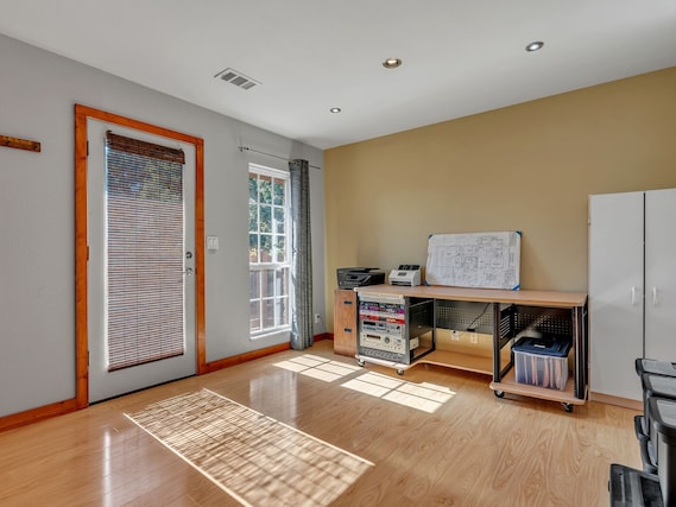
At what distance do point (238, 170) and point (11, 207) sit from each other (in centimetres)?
189

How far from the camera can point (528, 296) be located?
280 cm

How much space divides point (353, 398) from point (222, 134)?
112 inches

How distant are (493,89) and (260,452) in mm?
3328

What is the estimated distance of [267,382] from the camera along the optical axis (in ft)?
10.4

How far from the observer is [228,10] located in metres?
2.07

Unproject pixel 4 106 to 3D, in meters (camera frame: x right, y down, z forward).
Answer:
(-2.22, -0.98, 2.35)

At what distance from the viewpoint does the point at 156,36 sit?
2.31 meters

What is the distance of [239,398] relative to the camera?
283 cm

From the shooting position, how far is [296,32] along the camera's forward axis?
2286mm

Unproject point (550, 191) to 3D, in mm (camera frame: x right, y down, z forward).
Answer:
(1935, -562, 3159)

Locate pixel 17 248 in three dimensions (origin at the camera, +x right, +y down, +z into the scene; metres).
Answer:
(-2.17, -0.03, 2.38)

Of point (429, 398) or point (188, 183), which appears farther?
point (188, 183)

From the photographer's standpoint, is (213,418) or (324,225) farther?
(324,225)

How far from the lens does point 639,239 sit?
249cm

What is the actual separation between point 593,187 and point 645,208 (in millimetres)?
543

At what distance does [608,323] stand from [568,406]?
27.2 inches

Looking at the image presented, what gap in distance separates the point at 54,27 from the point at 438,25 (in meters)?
2.45

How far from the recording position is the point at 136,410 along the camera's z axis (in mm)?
2621

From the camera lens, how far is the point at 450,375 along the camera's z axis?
331cm

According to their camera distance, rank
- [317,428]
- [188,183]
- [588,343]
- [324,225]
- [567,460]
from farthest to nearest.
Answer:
[324,225] > [188,183] > [588,343] > [317,428] > [567,460]

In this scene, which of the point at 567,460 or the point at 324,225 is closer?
the point at 567,460

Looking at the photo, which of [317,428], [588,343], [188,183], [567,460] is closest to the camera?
[567,460]
